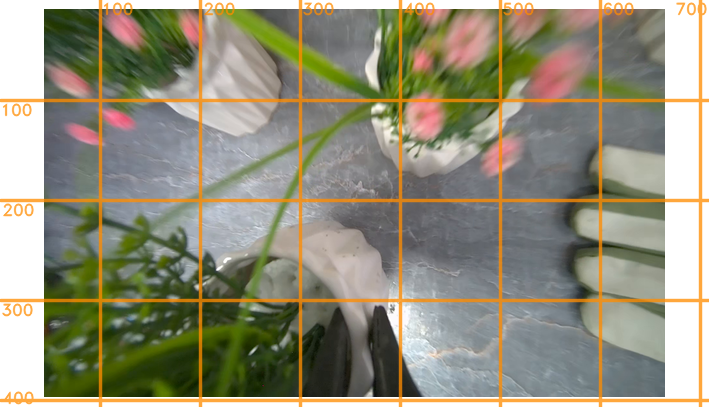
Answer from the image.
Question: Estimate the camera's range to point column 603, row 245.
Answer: around 0.162 metres

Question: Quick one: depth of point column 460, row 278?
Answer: around 0.185 metres

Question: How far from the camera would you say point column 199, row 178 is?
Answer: around 0.246 metres

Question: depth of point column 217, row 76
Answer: around 0.165 metres

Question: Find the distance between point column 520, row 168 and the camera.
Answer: around 0.179 metres

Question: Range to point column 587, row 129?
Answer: around 0.171 metres

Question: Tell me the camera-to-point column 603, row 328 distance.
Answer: around 0.155 metres

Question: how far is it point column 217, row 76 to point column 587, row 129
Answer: around 0.290 metres

